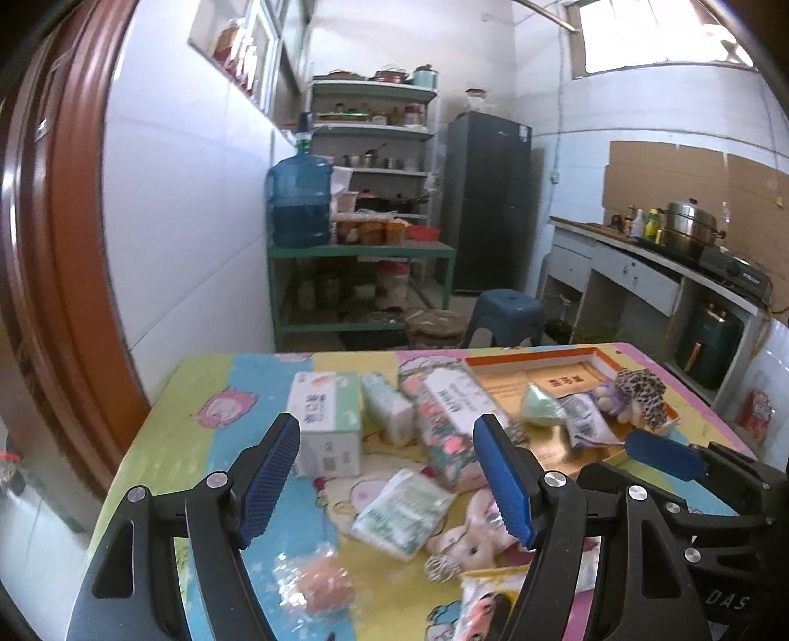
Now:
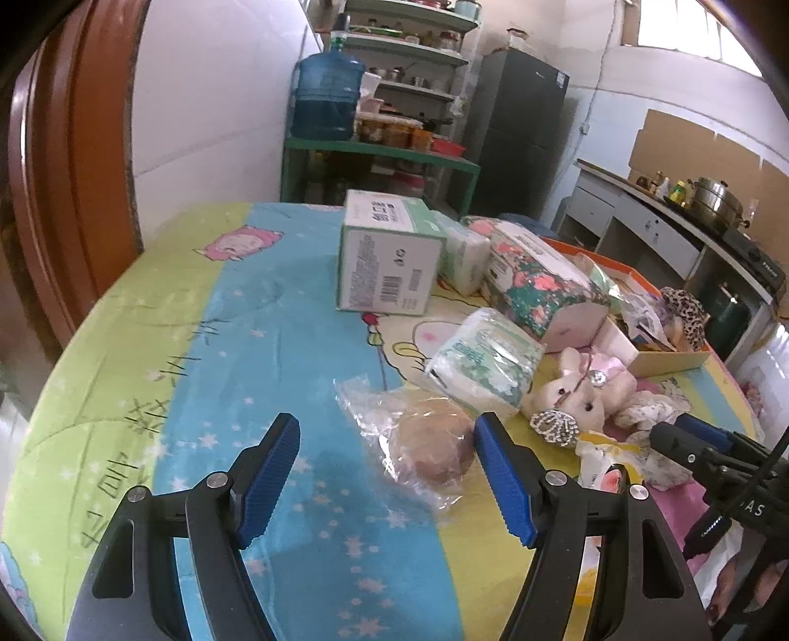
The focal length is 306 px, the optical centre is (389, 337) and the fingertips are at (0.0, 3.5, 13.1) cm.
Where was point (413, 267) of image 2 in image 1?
[341, 451]
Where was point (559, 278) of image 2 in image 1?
[467, 437]
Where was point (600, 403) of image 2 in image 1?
[487, 545]
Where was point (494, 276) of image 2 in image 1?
[421, 431]
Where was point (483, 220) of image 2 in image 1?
[423, 360]
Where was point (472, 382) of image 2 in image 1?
[378, 539]
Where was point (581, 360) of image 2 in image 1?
[488, 502]
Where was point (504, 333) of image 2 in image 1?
[413, 494]
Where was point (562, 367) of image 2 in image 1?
[468, 511]
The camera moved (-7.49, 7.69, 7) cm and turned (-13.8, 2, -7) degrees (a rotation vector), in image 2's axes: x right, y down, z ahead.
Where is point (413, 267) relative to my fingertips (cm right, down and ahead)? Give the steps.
Same point in image 1: (341, 451)
Lens distortion: too large to triangulate
Depth ≈ 19.7 cm
Right of the camera = (x − centre x) × depth ÷ focal length = (413 − 389) × 19.7 ÷ 306 = 1.5 cm
Down from the camera = (y − centre y) × depth ÷ focal length = (267 − 337) × 19.7 ÷ 306 = -4.5 cm
From the fingertips = (right, down, depth) − fingertips = (1.5, -4.5, 19.7) − (0.0, 3.5, 13.1) = (1.5, -8.0, 6.6) cm
Is that point where the fingertips would close? no
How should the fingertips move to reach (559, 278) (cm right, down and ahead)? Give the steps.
Same point in image 1: (467, 437)
Lens distortion: too large to triangulate
Depth ≈ 20.0 cm
Right of the camera ≈ 12.7 cm
Down from the camera ≈ -4.4 cm
From the fingertips = (right, down, depth) − fingertips = (12.7, -4.4, 20.0) − (0.0, 3.5, 13.1) = (12.7, -7.9, 6.9) cm
Is that point where the fingertips would close? no
